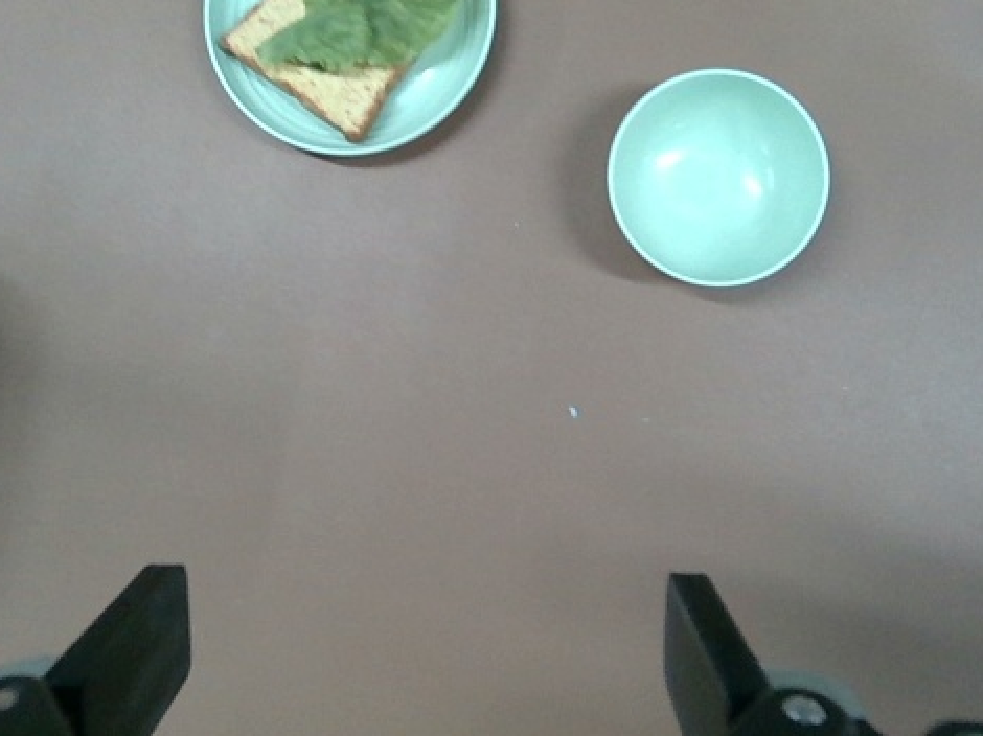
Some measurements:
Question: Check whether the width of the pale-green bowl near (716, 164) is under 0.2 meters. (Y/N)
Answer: Y

